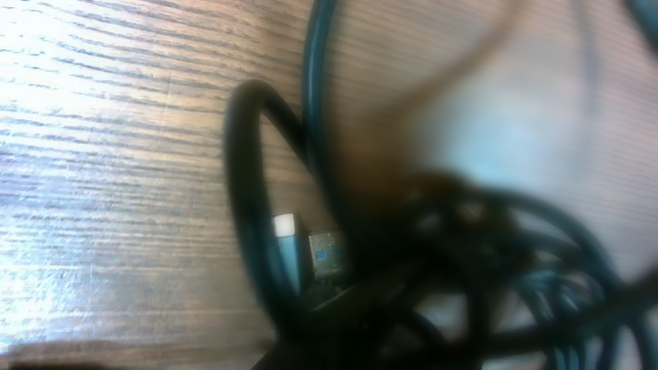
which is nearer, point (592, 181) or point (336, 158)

point (336, 158)

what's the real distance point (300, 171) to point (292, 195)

0.008 m

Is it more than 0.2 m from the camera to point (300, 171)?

no

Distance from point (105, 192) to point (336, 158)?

0.063 m

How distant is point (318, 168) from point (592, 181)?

0.124 m

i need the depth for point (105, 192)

0.086 m

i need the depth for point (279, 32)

0.087 m

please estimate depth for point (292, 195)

0.102 m

